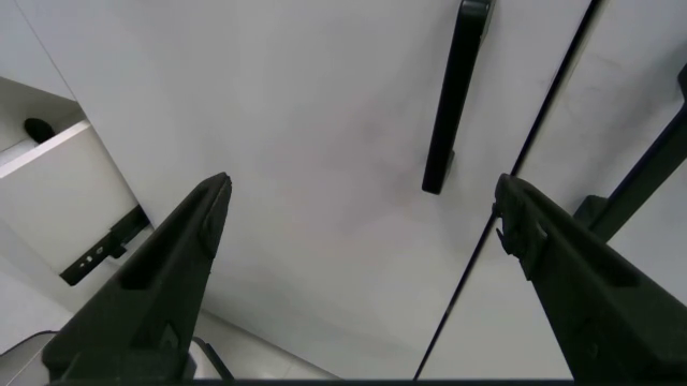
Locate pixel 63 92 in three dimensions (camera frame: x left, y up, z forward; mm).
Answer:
(270, 98, 340)

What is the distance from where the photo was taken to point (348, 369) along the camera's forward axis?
52.3 cm

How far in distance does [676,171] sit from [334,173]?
0.626 feet

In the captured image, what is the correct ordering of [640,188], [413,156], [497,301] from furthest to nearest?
[497,301]
[413,156]
[640,188]

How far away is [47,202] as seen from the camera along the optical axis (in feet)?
1.196

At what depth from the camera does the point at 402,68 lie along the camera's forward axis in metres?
0.188

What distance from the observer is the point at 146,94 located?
29.0cm

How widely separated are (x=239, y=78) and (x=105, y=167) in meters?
0.274

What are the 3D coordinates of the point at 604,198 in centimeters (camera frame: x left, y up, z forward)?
(-13.6, -0.3, 17.9)

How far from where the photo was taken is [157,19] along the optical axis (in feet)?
0.759

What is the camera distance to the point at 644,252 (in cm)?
19.7

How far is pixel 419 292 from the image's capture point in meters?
0.319

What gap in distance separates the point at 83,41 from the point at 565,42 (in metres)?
0.330

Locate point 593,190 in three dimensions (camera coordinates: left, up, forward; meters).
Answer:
(-0.138, 0.001, 0.189)

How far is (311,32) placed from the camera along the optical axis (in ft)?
0.640

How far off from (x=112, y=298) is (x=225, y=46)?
0.196 meters

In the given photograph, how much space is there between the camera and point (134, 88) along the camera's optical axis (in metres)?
0.291

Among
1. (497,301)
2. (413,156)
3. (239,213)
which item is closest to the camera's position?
(413,156)

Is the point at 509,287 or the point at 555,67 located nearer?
the point at 555,67

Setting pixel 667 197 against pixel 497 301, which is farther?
pixel 497 301

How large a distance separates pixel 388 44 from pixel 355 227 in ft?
0.510

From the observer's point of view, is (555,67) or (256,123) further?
(256,123)

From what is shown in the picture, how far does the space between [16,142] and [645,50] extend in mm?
796
